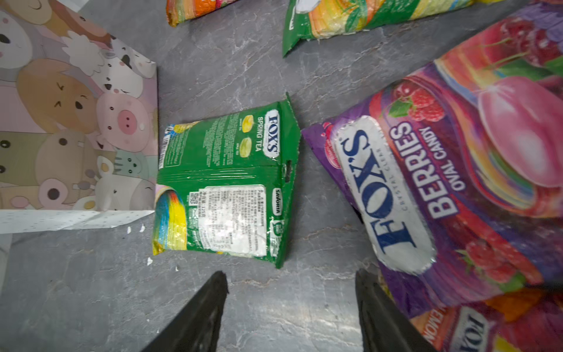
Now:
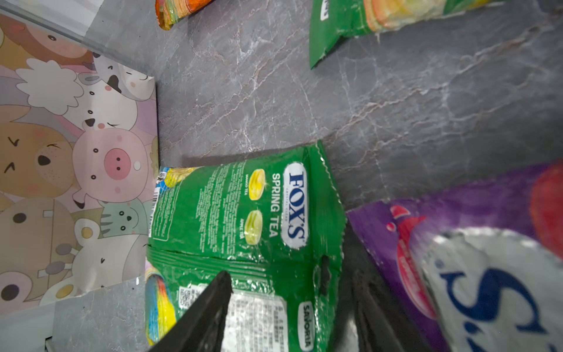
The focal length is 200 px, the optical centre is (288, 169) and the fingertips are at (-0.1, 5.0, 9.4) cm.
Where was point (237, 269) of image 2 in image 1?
[233, 173]
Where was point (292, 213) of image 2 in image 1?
[270, 138]
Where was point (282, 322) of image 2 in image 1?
[262, 199]
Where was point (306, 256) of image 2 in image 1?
[278, 161]
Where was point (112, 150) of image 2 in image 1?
[123, 110]
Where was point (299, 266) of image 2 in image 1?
[273, 168]
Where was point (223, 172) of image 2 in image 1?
[223, 119]
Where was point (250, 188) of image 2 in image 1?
[243, 126]
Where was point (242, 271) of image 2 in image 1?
[237, 173]
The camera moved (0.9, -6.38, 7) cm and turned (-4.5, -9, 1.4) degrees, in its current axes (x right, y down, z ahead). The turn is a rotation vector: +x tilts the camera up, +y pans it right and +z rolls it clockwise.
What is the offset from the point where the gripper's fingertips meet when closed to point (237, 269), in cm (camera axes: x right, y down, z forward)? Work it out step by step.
Match in image 1: (233, 173)
Lens distortion: small
With the camera's turn undone = (233, 173) rotated by (4.5, 9, -1.4) degrees = (266, 158)
Disparity in y = 158 − 269 = -111 px
Pixels from centre = 158 − 169 = -11 px
Depth = (focal length × move down − pixels from centre × move ahead) ÷ disparity = (200 × (-6.38) − (-11) × 7) ÷ (-111) = (-1276 − (-77)) ÷ (-111) = -1199 ÷ (-111) = 10.8 cm
Right of the camera ≈ -2.8 cm
Down from the camera ≈ 5.1 cm
Offset = (right, down, depth) − fingertips = (-2.8, 5.1, 10.8) − (-0.1, 5.0, 9.4) = (-2.7, 0.1, 1.4) cm
Between the fingers? maybe
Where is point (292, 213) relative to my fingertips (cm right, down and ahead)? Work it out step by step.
Match in image 1: (270, 138)
Lens distortion: small
With the camera's turn undone = (270, 138) rotated by (4.5, 9, -1.4) degrees = (301, 122)
Disparity in y = 122 − 213 = -91 px
Pixels from centre = 122 − 169 = -47 px
Depth = (focal length × move down − pixels from centre × move ahead) ÷ disparity = (200 × (-6.38) − (-47) × 7) ÷ (-91) = (-1276 − (-329)) ÷ (-91) = -947 ÷ (-91) = 10.4 cm
Right of the camera = (x − centre x) × depth ÷ focal length = (292 − 288) × 10.4 ÷ 200 = 0.2 cm
Down from the camera = (y − centre y) × depth ÷ focal length = (213 − 169) × 10.4 ÷ 200 = 2.3 cm
Offset = (right, down, depth) − fingertips = (0.2, 2.3, 10.4) − (-0.1, 5.0, 9.4) = (0.3, -2.7, 1.0) cm
Between the fingers? no
